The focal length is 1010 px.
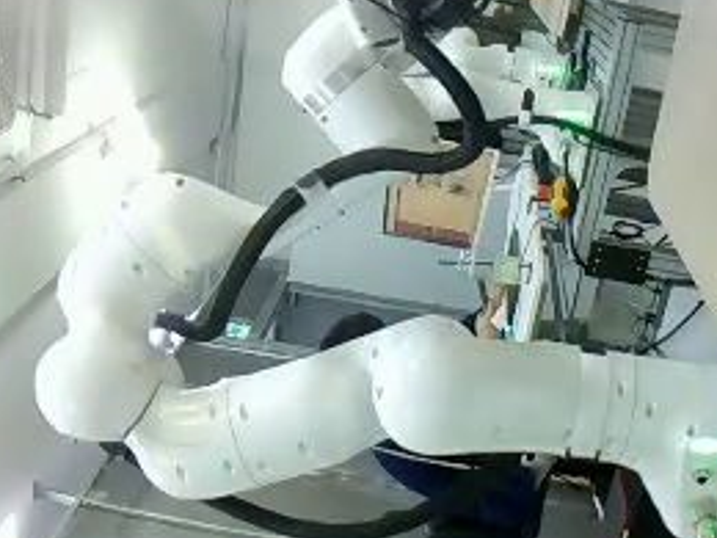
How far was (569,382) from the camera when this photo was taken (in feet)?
2.687

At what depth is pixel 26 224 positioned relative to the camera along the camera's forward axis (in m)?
3.584

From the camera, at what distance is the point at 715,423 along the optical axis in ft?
2.554

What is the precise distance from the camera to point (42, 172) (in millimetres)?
3642

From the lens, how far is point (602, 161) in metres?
1.703

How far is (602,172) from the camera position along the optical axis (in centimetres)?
171.0

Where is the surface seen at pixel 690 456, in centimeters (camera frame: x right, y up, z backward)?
(26.6, -15.2, -77.1)

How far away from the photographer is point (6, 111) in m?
3.369

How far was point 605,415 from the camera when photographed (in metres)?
0.810

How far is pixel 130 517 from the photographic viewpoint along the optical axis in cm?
376.7
